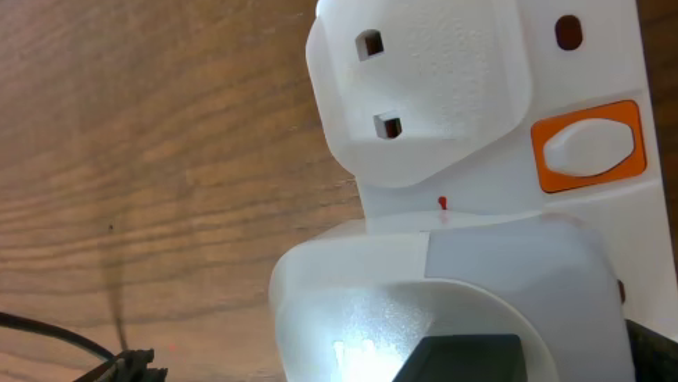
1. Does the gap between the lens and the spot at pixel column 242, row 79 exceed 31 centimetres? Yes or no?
No
